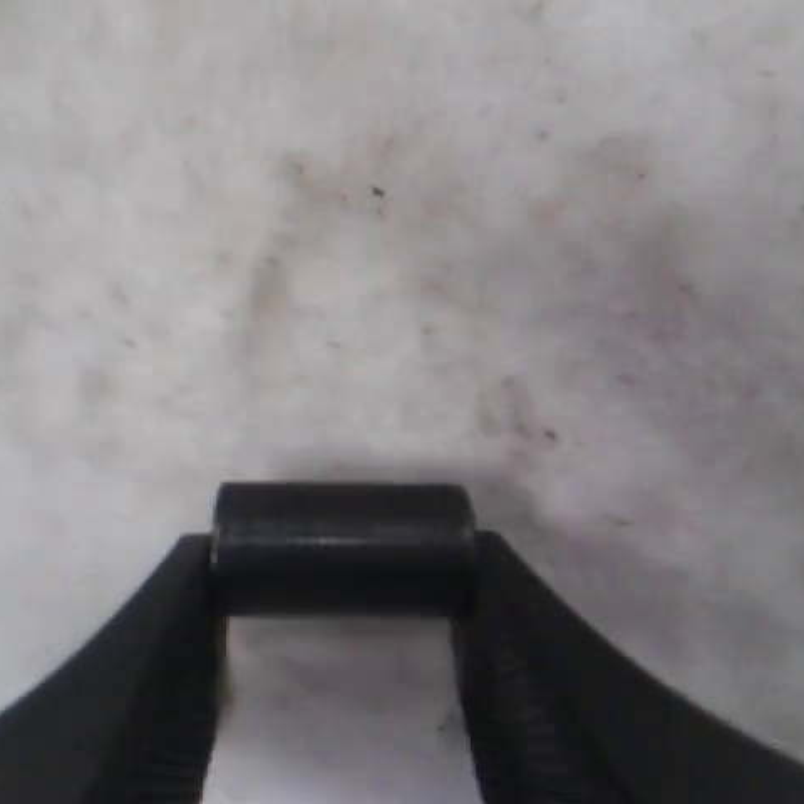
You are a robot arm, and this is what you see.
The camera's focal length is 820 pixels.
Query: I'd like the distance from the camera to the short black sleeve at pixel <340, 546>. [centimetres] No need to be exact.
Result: Approximately 11 centimetres.
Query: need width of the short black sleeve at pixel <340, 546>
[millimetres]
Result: Roughly 17 millimetres.
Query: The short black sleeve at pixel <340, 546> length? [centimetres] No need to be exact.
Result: around 3 centimetres
